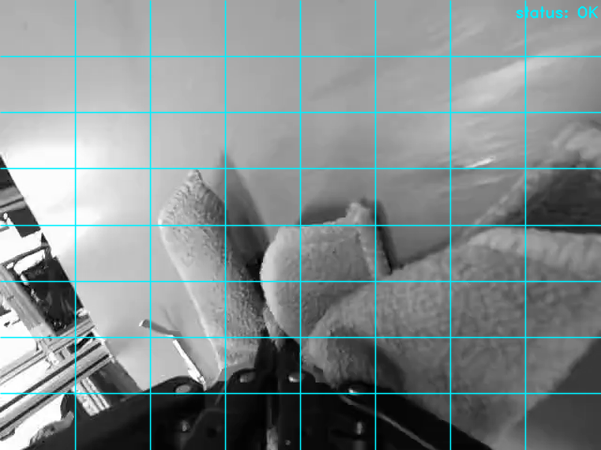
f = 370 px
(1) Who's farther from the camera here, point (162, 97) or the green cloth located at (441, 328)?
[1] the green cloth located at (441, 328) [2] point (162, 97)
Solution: 2
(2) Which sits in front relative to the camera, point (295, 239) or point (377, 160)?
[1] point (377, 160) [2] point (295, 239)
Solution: 1
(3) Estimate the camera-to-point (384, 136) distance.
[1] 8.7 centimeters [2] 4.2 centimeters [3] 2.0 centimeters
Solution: 1
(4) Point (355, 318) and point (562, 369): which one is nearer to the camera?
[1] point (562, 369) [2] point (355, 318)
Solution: 1
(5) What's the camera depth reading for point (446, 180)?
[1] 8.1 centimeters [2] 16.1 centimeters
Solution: 1
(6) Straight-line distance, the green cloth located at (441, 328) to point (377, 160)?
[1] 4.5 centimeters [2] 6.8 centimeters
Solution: 1
